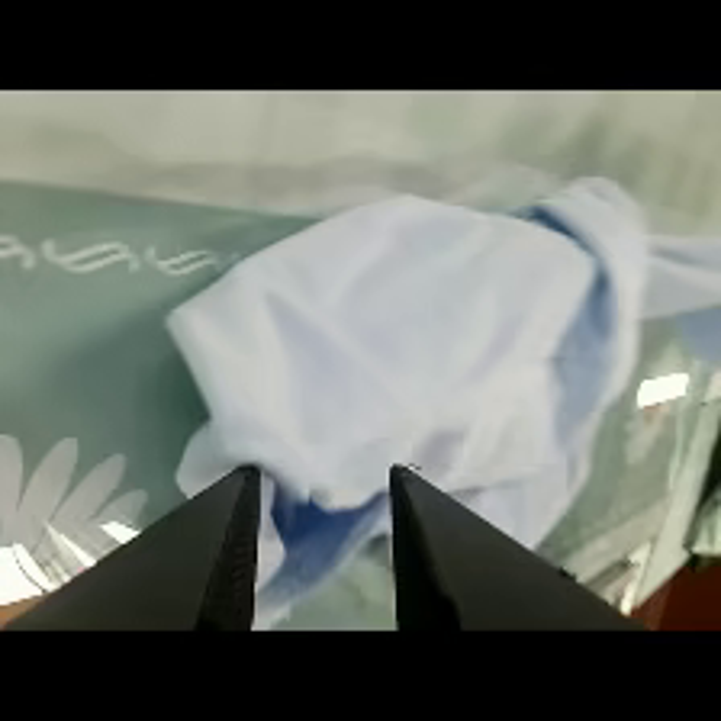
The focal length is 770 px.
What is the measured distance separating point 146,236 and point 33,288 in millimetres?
39

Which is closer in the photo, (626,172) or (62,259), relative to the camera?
(62,259)

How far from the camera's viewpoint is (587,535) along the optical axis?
0.69 meters

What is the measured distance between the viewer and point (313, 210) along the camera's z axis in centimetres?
29.0

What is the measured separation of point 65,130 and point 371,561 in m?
0.28

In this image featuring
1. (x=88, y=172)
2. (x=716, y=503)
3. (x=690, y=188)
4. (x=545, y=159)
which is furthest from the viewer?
(x=716, y=503)

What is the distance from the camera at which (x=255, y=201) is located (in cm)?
26.7

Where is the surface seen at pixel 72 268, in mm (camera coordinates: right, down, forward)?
(-76, -30, 224)

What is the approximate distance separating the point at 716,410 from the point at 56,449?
0.88m

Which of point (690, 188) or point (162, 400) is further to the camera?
point (690, 188)

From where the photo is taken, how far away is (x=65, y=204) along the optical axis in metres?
0.22

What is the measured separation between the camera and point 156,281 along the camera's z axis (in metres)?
0.25

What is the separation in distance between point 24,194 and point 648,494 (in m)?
0.75

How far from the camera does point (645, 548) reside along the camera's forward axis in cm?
87.3

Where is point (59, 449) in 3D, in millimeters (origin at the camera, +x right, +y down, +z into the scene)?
(-87, 24, 242)

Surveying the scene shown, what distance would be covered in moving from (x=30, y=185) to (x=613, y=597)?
74.8cm

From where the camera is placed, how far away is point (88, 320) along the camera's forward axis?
23.4 centimetres

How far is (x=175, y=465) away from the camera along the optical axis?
0.926ft

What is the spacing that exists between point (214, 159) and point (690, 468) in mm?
834

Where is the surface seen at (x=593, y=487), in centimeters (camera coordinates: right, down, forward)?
(22.0, 9.8, 66.1)

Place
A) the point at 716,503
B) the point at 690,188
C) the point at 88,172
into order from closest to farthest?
the point at 88,172, the point at 690,188, the point at 716,503

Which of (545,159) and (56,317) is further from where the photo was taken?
(545,159)

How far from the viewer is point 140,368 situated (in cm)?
25.6
